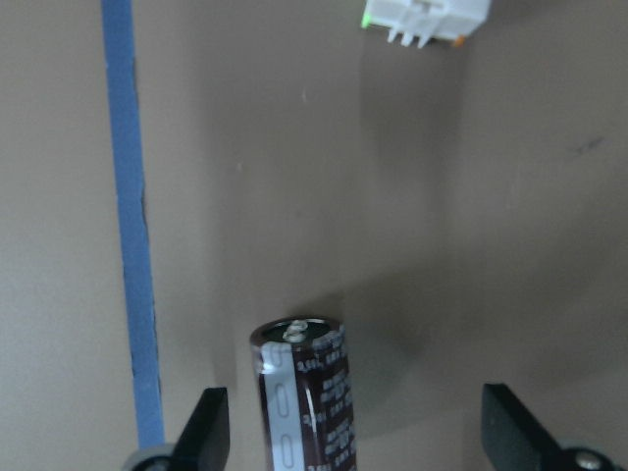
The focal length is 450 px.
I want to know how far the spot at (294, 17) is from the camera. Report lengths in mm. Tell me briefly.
Looks like 145 mm.
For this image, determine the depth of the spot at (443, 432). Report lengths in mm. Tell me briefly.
Estimated at 164 mm.
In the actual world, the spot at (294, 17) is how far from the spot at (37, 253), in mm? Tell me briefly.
About 119 mm.
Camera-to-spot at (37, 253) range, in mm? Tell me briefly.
About 158 mm.
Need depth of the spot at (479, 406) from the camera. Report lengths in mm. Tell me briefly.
Roughly 162 mm.
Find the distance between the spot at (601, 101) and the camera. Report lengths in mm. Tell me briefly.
Roughly 147 mm.
